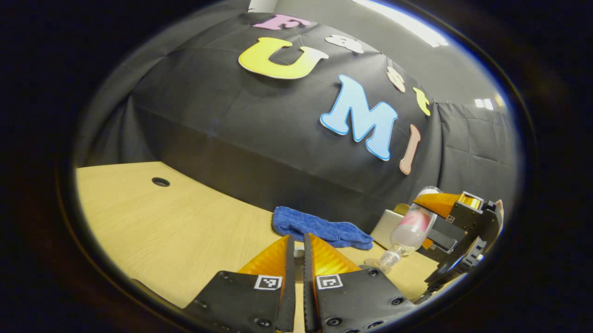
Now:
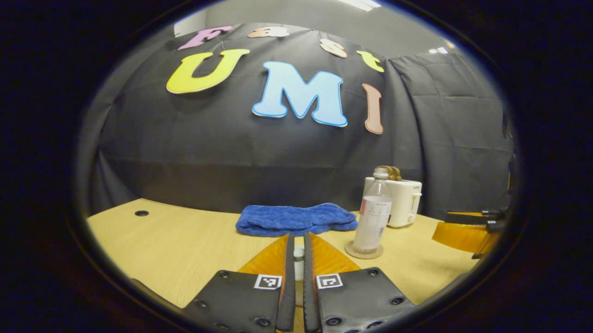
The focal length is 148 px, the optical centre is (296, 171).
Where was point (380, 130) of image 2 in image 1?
[408, 171]
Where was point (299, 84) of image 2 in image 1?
[363, 109]
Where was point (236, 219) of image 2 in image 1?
[269, 217]
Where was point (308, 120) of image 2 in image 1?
[362, 145]
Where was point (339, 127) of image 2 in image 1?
[382, 160]
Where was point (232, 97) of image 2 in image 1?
[303, 97]
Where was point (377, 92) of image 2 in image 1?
[419, 135]
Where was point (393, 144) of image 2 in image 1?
[413, 187]
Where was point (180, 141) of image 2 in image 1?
[236, 121]
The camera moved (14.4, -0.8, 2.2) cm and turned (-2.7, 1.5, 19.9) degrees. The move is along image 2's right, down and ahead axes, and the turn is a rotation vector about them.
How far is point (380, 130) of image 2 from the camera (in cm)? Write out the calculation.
Same point in image 1: (408, 171)
Lens distortion: too large to triangulate
Depth ≈ 65.5 cm
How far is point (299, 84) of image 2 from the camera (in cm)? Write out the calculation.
Same point in image 1: (363, 109)
Lens distortion: too large to triangulate
Depth ≈ 51.6 cm
